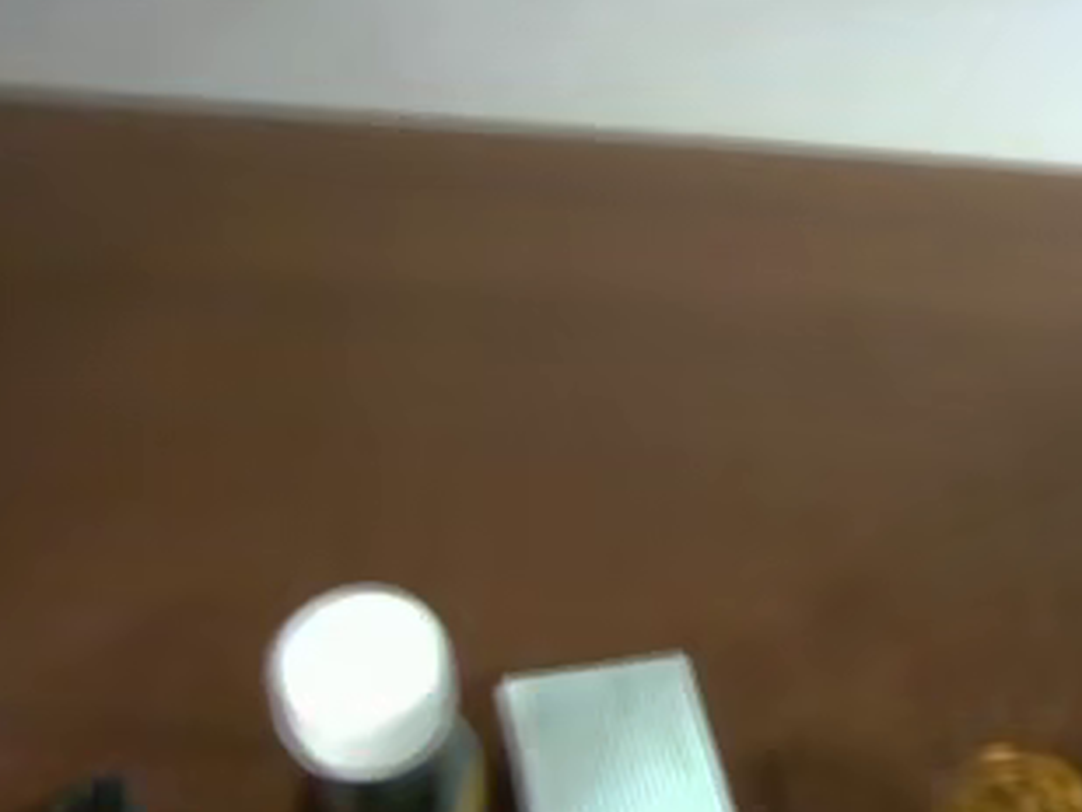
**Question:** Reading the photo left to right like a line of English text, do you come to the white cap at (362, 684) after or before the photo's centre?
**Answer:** before

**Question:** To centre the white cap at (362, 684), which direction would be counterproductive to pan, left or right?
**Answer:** right

